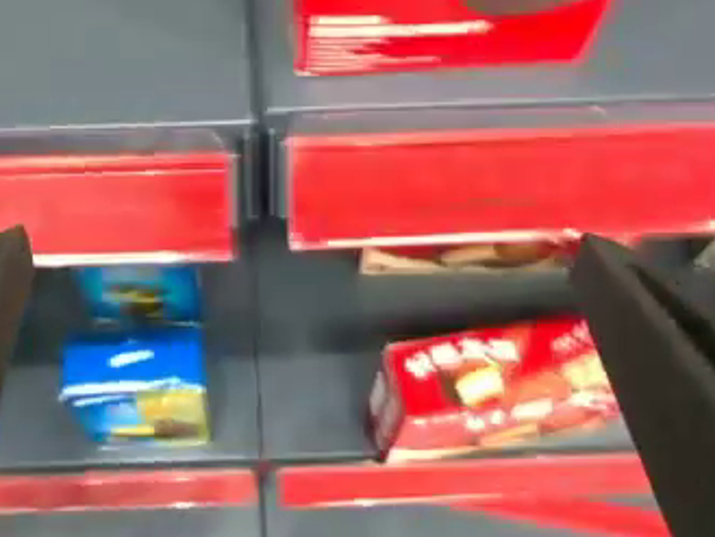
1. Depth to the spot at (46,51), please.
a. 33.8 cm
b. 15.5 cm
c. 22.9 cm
c. 22.9 cm
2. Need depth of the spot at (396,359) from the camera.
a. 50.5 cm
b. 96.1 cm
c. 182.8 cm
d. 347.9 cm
a. 50.5 cm
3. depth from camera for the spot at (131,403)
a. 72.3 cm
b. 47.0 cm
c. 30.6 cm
b. 47.0 cm
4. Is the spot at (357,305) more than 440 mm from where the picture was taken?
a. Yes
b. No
a. Yes
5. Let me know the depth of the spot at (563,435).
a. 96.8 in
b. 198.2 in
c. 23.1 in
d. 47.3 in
c. 23.1 in
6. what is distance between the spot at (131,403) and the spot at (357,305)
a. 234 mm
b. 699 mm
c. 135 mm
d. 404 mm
a. 234 mm
